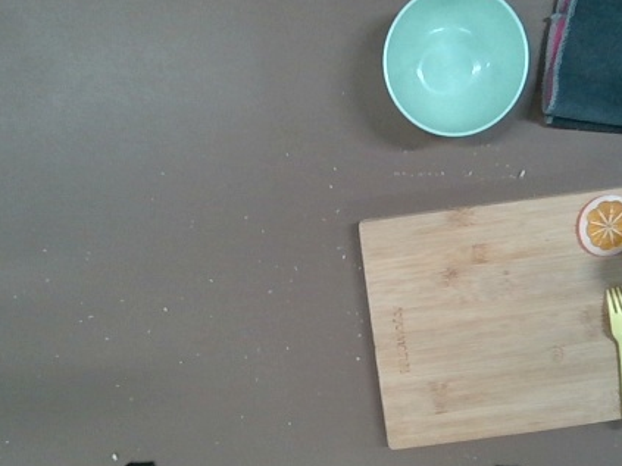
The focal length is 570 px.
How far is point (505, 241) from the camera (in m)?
0.538
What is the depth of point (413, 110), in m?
0.495
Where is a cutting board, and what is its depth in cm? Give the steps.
Pixel: (493, 340)
Edge pixels: (530, 198), (560, 426)
Apparent size = √((560 − 530)² + (426 − 198)²) = 230 px
Physical size ≈ 23.6 cm
Depth = focal length × physical size / apparent size = 570 × 23.6 / 230 = 58.5 cm
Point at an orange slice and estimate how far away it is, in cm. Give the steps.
Pixel: (608, 222)
Edge pixels: (608, 196), (608, 255)
Apparent size = 255 − 196 = 59 px
Physical size ≈ 5.6 cm
Depth = focal length × physical size / apparent size = 570 × 5.6 / 59 = 54.1 cm
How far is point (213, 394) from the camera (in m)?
0.582
